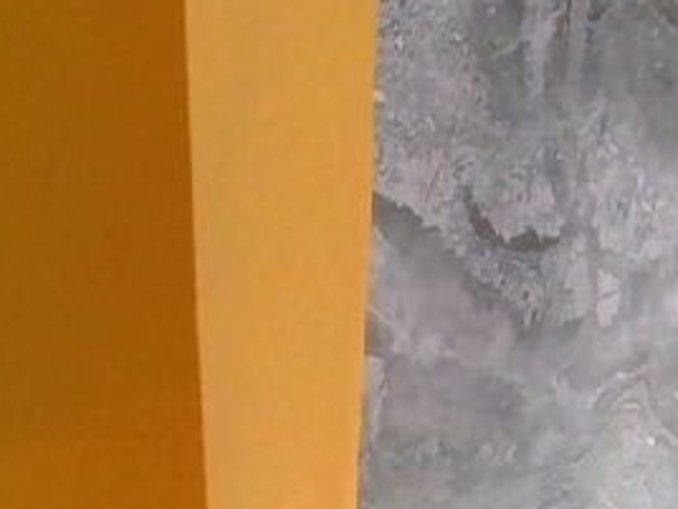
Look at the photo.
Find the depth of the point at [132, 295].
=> 7.3 centimetres.
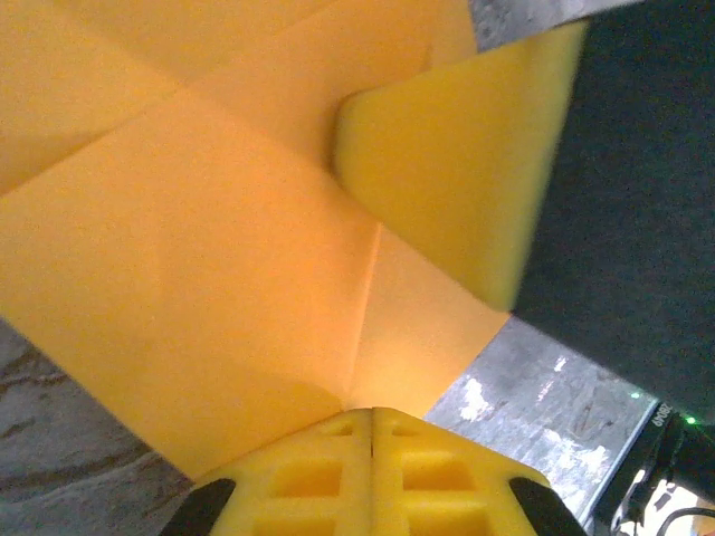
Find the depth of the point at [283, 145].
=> 7.3 centimetres.
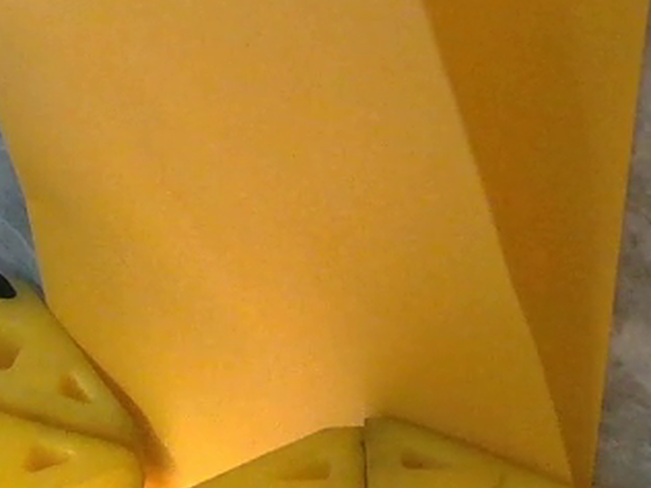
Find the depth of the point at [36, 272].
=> 14.7 centimetres.
